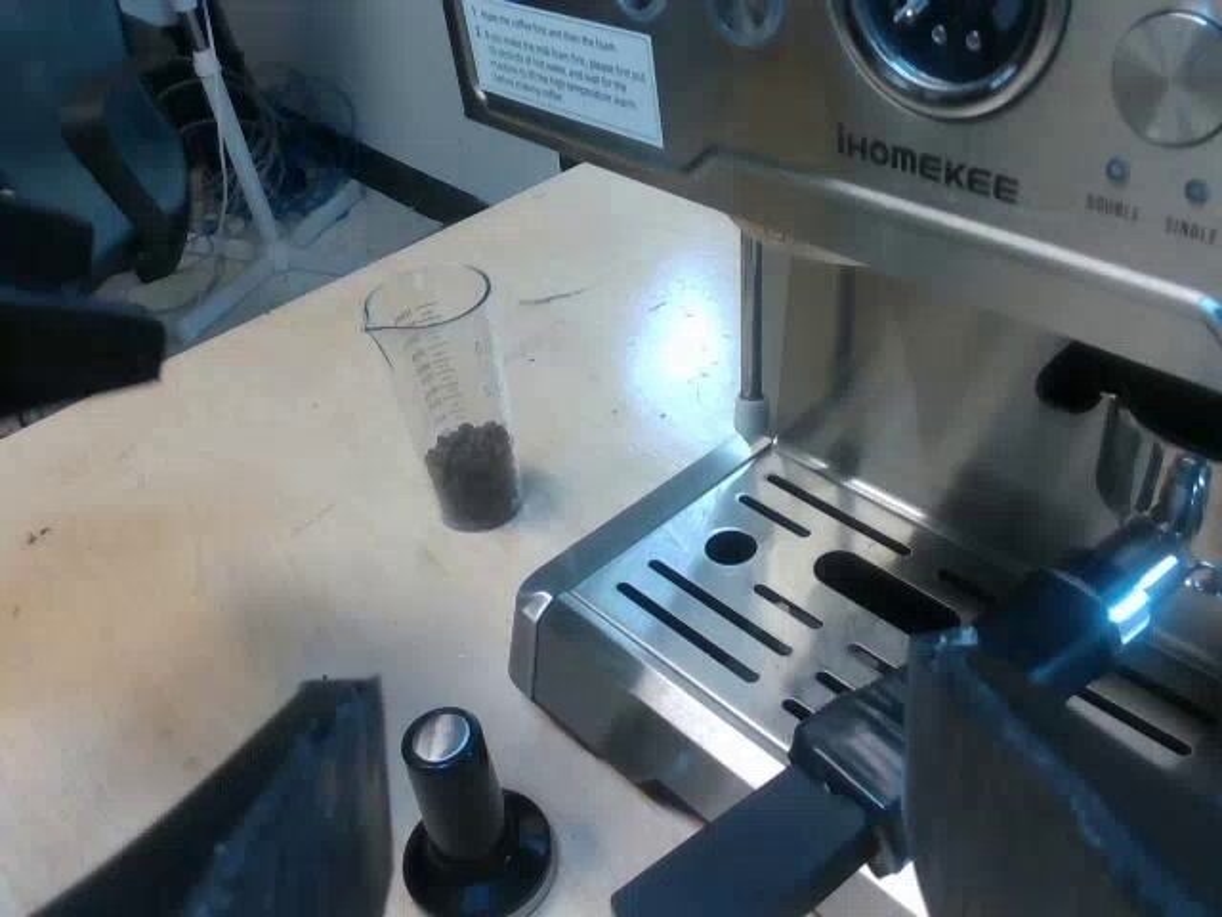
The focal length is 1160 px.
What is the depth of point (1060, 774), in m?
0.087
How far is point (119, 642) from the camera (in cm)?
50.1
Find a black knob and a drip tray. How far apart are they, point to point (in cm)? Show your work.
Black knob: pixel (478, 858), depth: about 37.4 cm
Drip tray: pixel (760, 587), depth: about 40.6 cm
Gap in the image plane: about 12.6 cm
Depth gap = 40.6 - 37.4 = 3.2 cm
Straight-line distance = sqrt(gap in the image plane^2 + depth gap^2) = sqrt(12.6^2 + 3.2^2) = 13.0 cm
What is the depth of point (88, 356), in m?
0.331
